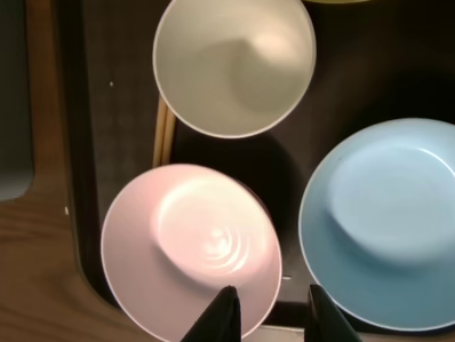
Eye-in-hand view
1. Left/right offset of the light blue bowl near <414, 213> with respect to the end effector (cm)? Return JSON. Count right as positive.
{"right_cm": 9.4}
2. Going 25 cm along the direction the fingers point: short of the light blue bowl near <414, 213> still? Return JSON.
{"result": false}
